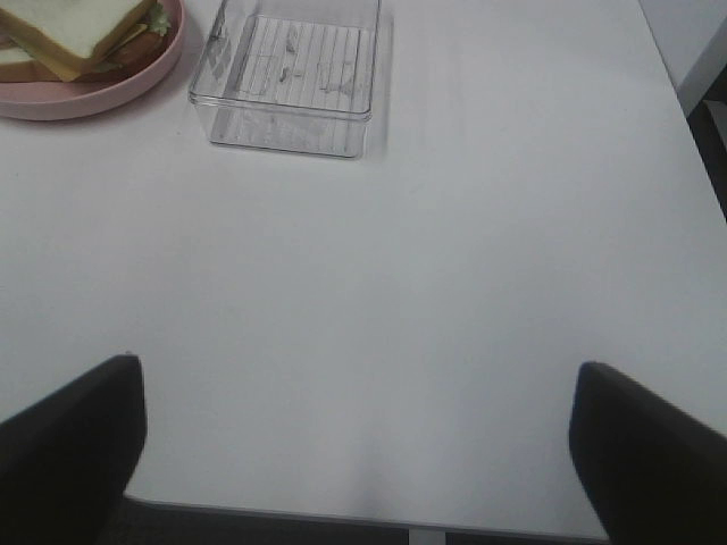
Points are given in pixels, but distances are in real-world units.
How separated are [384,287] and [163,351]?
14.4cm

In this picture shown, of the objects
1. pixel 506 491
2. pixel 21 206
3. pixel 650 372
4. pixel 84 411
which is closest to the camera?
pixel 84 411

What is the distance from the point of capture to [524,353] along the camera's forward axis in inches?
14.12

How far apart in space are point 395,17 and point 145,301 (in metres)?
0.363

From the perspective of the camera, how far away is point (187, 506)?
0.296 metres

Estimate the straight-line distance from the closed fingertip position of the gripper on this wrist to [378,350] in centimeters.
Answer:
23.4

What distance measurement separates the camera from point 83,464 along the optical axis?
9.4 cm

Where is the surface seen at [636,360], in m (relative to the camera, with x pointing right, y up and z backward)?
(0.172, -0.068, -0.362)

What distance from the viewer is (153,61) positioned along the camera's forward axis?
474 millimetres

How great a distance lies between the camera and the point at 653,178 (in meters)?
0.455

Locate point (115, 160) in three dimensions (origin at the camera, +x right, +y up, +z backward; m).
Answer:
(-0.185, 0.068, -0.425)

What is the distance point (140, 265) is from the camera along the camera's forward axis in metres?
0.376

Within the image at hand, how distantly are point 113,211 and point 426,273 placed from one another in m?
0.222

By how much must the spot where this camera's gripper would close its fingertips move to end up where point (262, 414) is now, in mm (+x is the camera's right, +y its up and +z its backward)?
(-58, -61, -205)

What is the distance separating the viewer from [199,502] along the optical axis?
297 mm

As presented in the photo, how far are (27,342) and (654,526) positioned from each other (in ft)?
1.144

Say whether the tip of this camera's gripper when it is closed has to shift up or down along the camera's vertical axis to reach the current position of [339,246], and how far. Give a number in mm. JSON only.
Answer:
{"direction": "up", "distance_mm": 35}

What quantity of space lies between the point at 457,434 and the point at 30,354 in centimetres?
25.3

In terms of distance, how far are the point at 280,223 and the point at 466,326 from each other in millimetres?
148

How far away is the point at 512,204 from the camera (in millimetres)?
429

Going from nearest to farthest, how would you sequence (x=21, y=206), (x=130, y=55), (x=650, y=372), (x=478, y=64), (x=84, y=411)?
(x=84, y=411), (x=650, y=372), (x=21, y=206), (x=130, y=55), (x=478, y=64)

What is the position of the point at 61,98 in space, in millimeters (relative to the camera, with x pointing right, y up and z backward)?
(-237, 121, -451)

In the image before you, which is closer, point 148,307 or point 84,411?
point 84,411

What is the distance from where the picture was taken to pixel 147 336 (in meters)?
0.347

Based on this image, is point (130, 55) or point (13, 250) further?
point (130, 55)

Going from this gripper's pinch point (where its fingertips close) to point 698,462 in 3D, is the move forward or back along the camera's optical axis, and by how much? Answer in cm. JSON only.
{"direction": "back", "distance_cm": 3.7}

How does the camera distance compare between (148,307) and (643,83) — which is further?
(643,83)
